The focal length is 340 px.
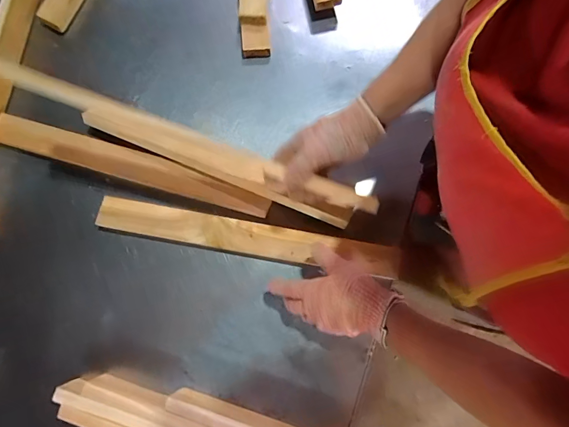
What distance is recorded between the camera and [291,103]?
0.640m

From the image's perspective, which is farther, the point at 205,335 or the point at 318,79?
the point at 318,79

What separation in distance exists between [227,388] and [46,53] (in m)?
0.700

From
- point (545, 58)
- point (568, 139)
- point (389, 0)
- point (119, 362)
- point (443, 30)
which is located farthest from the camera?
point (389, 0)

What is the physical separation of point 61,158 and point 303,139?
1.482 feet

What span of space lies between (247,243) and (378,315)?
0.244 meters

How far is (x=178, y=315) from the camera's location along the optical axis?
1.847 ft

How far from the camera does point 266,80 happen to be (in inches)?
25.68

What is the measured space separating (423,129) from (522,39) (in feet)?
1.265

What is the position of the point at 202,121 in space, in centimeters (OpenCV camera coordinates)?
(-15.1, -16.7, 63.5)

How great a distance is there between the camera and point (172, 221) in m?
0.567

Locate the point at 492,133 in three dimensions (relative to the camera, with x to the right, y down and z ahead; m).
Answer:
(0.120, -0.046, 0.197)

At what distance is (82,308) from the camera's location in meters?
0.558

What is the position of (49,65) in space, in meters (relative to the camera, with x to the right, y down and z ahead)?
(-0.442, -0.277, 0.661)

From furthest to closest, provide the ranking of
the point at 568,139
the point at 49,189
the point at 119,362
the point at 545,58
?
1. the point at 49,189
2. the point at 119,362
3. the point at 545,58
4. the point at 568,139

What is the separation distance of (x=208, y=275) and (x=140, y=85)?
0.382m

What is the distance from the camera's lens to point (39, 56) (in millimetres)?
673

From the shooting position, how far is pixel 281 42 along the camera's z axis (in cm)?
65.3

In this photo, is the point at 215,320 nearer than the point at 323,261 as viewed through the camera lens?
No

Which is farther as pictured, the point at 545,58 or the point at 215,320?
the point at 215,320

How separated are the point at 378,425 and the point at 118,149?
1.165m

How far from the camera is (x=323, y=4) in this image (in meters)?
0.643

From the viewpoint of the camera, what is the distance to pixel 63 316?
21.70 inches
